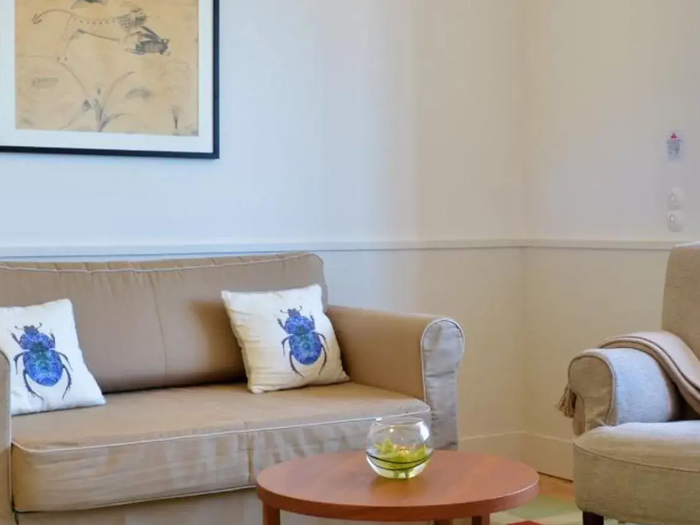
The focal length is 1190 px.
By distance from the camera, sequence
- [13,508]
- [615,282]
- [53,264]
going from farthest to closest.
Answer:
1. [615,282]
2. [53,264]
3. [13,508]

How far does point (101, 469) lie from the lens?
3.03m

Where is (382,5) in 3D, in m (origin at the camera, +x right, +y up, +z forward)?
(0.13, 1.00, 4.64)

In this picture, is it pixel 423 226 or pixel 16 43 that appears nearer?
pixel 16 43

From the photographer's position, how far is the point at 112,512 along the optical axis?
312 cm

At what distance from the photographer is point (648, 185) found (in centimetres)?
436

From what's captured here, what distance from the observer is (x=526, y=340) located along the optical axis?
497 cm

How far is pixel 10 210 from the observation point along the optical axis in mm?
3906

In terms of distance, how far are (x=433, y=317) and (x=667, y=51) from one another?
1.45m

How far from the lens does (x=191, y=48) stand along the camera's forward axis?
13.7 feet

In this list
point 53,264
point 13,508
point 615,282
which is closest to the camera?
point 13,508

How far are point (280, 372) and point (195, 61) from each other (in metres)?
1.18

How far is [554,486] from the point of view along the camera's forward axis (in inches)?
179

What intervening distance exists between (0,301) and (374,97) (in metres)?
1.73

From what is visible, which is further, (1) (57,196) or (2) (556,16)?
(2) (556,16)

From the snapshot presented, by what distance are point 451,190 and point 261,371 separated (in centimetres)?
142

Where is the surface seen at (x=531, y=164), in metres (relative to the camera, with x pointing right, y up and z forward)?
(0.76, 0.41, 4.94)

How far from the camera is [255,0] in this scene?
4.35m

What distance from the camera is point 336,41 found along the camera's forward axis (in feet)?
14.9

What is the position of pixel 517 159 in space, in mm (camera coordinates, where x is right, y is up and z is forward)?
(707, 431, 4975)

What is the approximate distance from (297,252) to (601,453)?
1.55 metres

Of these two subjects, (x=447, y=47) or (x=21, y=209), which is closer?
(x=21, y=209)

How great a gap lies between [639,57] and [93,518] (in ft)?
8.50
